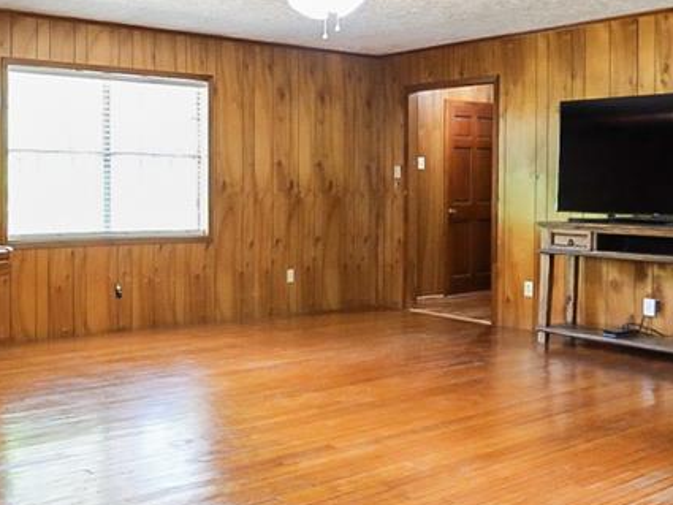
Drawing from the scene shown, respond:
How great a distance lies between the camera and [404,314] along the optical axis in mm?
7755

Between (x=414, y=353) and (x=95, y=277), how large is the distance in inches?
94.0

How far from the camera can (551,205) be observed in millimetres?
6913

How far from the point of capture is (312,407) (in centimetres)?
436

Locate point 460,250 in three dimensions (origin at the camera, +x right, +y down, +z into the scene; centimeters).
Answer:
(124, -3, 922)

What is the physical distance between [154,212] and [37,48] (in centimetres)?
157

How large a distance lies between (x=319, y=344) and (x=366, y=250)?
2.14 m

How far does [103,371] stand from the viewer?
499cm

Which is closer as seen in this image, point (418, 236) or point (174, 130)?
point (174, 130)

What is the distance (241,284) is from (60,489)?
420 centimetres

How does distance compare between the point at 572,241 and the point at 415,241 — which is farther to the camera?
the point at 415,241

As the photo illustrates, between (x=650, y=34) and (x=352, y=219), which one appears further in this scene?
(x=352, y=219)

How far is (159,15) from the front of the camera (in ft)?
19.4

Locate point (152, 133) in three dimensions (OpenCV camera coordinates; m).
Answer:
(-1.46, -0.94, 6.57)

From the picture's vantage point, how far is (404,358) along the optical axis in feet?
18.7

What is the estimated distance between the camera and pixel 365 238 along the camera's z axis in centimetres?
809

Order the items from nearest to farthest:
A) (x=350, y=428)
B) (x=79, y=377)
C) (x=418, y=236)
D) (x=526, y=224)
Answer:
1. (x=350, y=428)
2. (x=79, y=377)
3. (x=526, y=224)
4. (x=418, y=236)

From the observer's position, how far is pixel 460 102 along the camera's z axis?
9121 millimetres

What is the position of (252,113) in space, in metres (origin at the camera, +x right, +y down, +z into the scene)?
(-0.73, -1.18, 7.15)

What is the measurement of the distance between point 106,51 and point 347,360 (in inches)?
114

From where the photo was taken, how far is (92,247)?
20.4 ft

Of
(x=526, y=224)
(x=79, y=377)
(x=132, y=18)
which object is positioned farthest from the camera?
(x=526, y=224)

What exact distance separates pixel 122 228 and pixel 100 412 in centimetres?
261
